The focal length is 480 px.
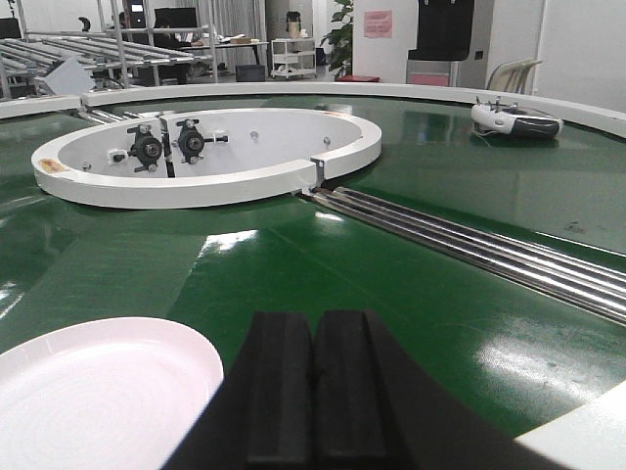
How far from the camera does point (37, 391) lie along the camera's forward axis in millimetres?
345

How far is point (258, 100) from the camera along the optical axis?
1.60 m

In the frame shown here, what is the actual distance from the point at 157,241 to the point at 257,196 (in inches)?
6.37

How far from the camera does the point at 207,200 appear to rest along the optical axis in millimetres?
668

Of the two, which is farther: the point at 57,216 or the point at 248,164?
the point at 248,164

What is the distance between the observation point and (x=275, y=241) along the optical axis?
0.58 metres

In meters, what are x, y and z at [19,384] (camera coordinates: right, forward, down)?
(-0.208, 0.350, 0.118)

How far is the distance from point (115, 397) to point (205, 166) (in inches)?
35.65

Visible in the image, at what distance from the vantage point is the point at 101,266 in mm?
528

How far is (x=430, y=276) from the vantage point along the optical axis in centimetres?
48.8

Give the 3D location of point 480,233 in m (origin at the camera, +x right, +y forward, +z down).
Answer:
(0.202, 0.578, 0.017)

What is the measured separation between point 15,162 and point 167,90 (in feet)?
2.56

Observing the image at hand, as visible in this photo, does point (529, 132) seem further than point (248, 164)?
No

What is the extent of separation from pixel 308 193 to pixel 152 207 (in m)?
0.22

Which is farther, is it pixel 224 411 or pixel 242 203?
pixel 242 203

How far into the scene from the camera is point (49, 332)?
0.42 metres

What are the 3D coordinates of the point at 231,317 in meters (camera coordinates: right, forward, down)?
(-0.070, 0.432, 0.088)

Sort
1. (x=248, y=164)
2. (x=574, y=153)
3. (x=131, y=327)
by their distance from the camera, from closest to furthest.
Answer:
(x=131, y=327) < (x=574, y=153) < (x=248, y=164)

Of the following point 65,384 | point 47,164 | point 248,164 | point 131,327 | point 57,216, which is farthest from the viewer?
point 248,164

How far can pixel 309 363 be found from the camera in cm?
9.4

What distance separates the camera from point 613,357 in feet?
1.19

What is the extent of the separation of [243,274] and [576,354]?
30.5cm
